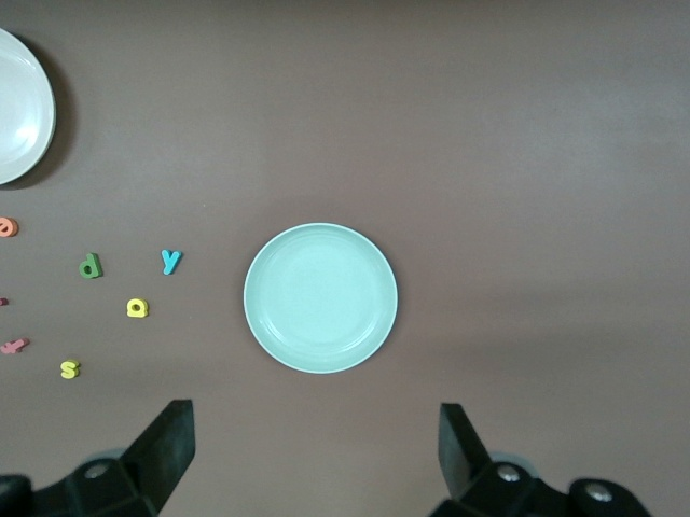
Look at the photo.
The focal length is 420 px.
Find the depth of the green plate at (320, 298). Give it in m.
Approximately 0.559 m

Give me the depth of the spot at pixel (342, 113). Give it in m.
Approximately 0.534 m

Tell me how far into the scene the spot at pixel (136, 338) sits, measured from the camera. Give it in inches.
Approximately 22.6 in

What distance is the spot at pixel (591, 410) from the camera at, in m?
Approximately 0.581 m

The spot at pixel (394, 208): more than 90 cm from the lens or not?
No

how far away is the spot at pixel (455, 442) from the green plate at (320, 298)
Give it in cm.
Approximately 44.1 cm

